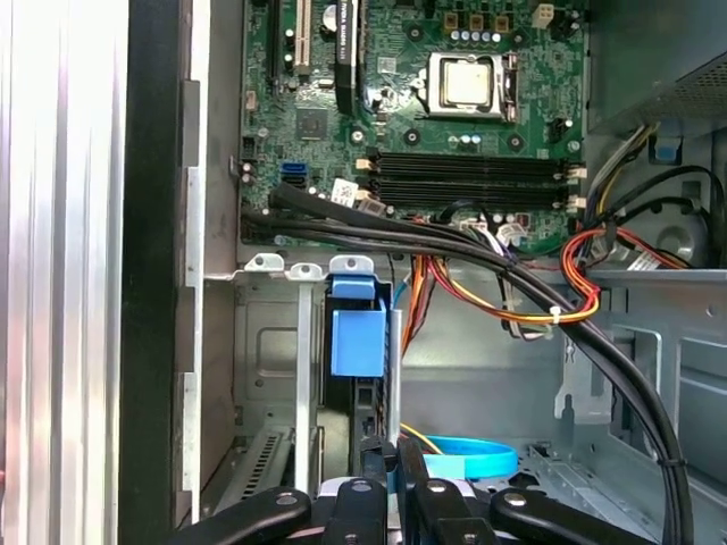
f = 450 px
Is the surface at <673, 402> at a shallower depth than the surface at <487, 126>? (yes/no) yes
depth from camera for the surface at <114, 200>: 32.6 centimetres
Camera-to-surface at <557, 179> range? 31.8 centimetres
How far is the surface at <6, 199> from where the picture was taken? 32.3 centimetres
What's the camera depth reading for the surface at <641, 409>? 21.7 centimetres
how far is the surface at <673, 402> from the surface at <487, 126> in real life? 20.8 centimetres
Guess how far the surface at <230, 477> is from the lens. 25.9 centimetres
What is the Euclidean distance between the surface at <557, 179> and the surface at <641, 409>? 16.7 centimetres
